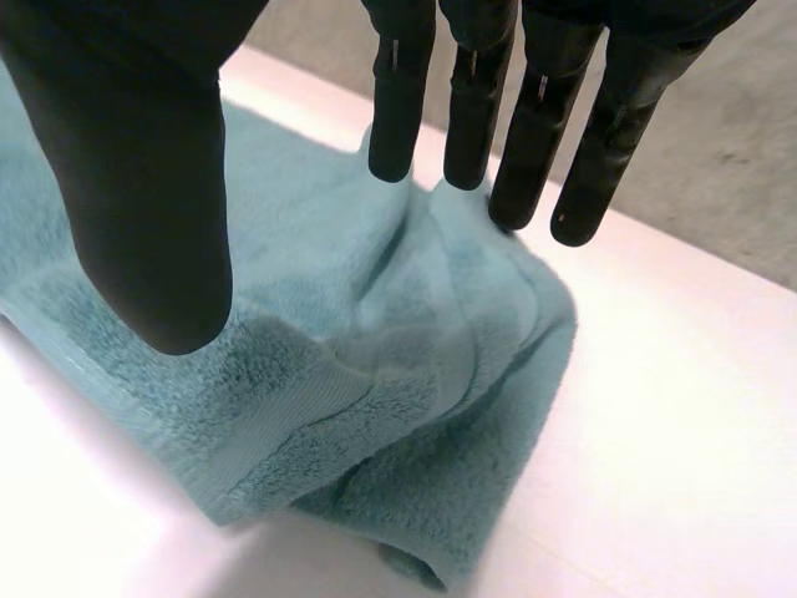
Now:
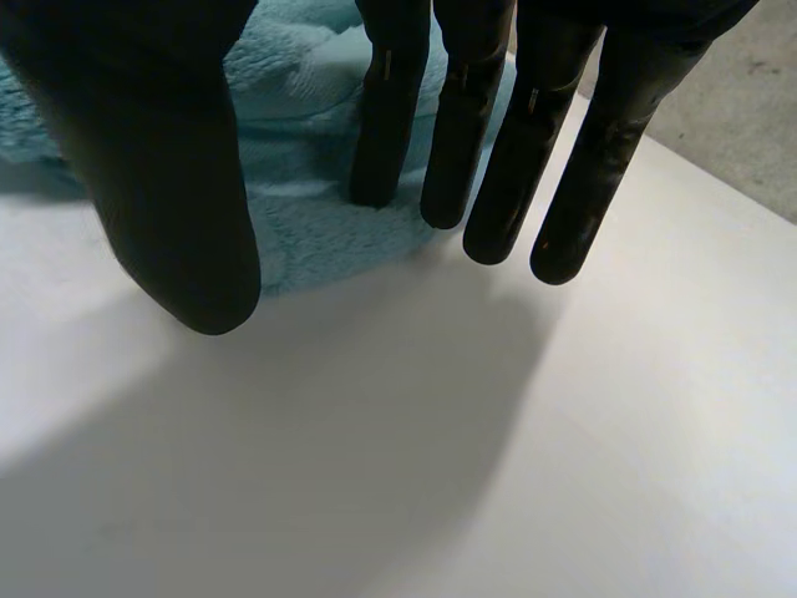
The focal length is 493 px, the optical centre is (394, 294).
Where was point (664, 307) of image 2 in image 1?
[689, 405]
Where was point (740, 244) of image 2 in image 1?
[742, 322]
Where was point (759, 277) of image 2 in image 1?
[765, 353]
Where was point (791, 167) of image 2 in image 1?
[773, 239]
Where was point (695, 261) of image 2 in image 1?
[707, 349]
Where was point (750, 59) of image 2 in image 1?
[721, 152]
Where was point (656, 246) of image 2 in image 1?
[671, 342]
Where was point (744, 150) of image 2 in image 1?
[728, 227]
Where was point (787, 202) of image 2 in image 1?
[776, 269]
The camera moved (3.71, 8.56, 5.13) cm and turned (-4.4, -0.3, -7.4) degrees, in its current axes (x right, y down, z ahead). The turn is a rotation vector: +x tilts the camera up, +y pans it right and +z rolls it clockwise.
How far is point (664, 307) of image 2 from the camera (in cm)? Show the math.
In image 1: (689, 405)
Lens distortion: small
Without the rotation = (689, 405) rotated by (4.4, 0.3, 7.4) degrees = (673, 403)
Disparity in y = 403 - 307 = 96 px
Pixels from centre = 403 - 294 = 109 px
Depth = (focal length · move down - pixels from centre · move ahead) / disparity = (493 · 8.56 - 109 · 5.13) / 96 = (4220.08 - 559.17) / 96 = 3660.91 / 96 = 38.1 cm
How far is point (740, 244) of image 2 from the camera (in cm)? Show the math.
In image 1: (742, 322)
Lens distortion: small
Without the rotation = (742, 322) rotated by (4.4, 0.3, 7.4) degrees = (740, 329)
Disparity in y = 329 - 244 = 85 px
Pixels from centre = 329 - 294 = 35 px
Depth = (focal length · move down - pixels from centre · move ahead) / disparity = (493 · 8.56 - 35 · 5.13) / 85 = (4220.08 - 179.55) / 85 = 4040.53 / 85 = 47.5 cm
